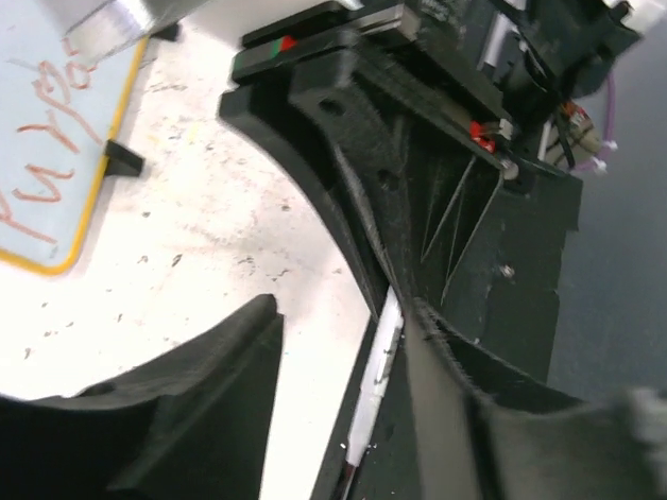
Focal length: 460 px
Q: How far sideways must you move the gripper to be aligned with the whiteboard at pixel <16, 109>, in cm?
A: My estimate is 20.2 centimeters to the left.
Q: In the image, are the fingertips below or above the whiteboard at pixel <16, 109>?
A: In the image, the fingertips are below the whiteboard at pixel <16, 109>.
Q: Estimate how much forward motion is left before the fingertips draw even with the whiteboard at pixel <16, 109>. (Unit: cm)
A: The whiteboard at pixel <16, 109> is 15.6 centimeters ahead.
